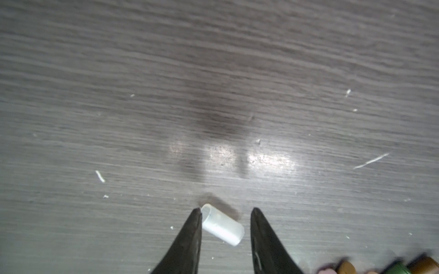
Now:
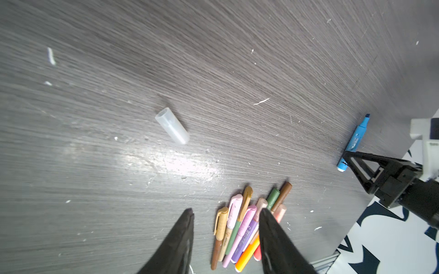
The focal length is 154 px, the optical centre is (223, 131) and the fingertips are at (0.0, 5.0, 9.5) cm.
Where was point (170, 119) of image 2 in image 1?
[215, 217]
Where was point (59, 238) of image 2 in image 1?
out of view
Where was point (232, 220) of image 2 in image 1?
out of view
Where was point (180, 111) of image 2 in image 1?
[233, 197]
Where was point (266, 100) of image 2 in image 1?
[382, 157]
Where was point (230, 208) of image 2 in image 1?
out of view
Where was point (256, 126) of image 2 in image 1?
[360, 194]
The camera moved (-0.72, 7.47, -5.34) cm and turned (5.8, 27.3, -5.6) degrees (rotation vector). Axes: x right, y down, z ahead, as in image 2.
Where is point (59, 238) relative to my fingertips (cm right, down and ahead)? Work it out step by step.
Same point in image 1: out of view, so can't triangulate
Estimated depth: about 15.1 cm
Right of the camera: about -16.2 cm
Down from the camera: about 9.9 cm
From the fingertips = (right, down, depth) - fingertips = (-16.2, 9.9, 15.1) - (0.0, 5.0, 9.5) = (-16.2, 4.9, 5.6) cm
Would closing now pinch that exact spot? no
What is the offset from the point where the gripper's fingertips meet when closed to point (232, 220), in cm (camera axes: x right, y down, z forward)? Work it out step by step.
Same point in image 1: out of view, so can't triangulate
Estimated depth: about 23.7 cm
Right of the camera: about 1.4 cm
Down from the camera: about 12.9 cm
From the fingertips = (right, down, depth) - fingertips = (1.4, 12.9, 23.7) - (0.0, 5.0, 9.5) = (1.4, 7.9, 14.2) cm
Would closing now pinch that exact spot? no
